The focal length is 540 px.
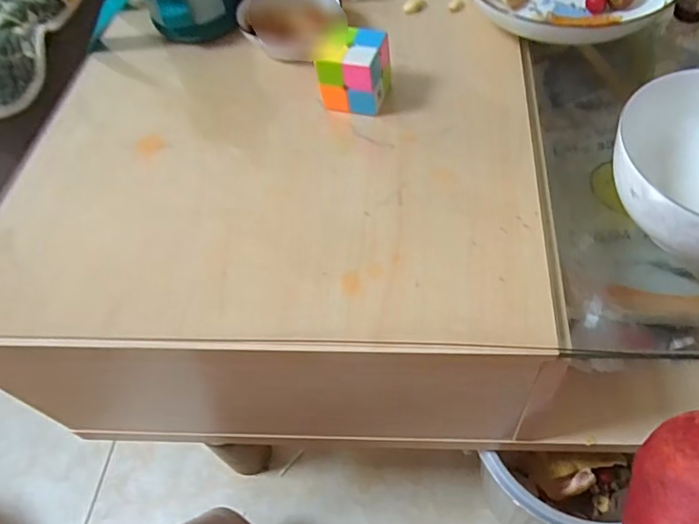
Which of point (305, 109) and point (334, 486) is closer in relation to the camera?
point (305, 109)

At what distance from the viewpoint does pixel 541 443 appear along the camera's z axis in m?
0.488

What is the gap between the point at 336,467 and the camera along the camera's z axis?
798 mm

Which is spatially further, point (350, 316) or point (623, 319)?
point (623, 319)

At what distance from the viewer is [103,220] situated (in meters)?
0.450

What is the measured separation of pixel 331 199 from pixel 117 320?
0.173 metres

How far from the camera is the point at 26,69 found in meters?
0.807

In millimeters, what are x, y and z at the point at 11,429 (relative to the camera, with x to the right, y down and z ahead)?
(-512, 258, 900)

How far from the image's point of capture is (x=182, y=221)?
1.452 ft

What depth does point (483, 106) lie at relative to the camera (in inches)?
18.37

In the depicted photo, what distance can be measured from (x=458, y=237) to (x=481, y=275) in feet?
0.123

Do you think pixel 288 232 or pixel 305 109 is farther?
pixel 305 109

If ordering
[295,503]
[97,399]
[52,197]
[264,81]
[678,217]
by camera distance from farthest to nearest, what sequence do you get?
[295,503] → [97,399] → [264,81] → [52,197] → [678,217]

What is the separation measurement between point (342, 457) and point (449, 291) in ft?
1.713

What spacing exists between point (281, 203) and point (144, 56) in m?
0.259

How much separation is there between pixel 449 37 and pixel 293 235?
0.911 feet

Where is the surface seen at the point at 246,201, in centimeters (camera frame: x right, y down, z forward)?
(-8.0, -4.8, 44.5)

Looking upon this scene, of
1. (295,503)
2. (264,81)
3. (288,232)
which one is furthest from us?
(295,503)

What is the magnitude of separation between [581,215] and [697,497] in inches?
13.55

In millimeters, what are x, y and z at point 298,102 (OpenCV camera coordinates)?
(-44, -142, 501)

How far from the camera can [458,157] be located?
43.5cm

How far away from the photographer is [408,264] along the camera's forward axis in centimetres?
38.2

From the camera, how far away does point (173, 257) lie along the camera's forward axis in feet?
1.399
